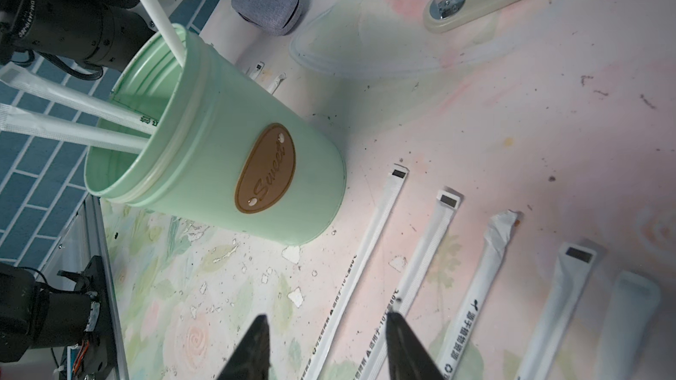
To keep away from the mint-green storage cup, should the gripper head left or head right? Right.
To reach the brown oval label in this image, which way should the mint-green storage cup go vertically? Down.
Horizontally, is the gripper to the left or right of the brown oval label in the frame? Right.
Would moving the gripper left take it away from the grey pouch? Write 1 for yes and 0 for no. 0
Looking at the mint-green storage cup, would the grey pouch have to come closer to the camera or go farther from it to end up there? Closer.
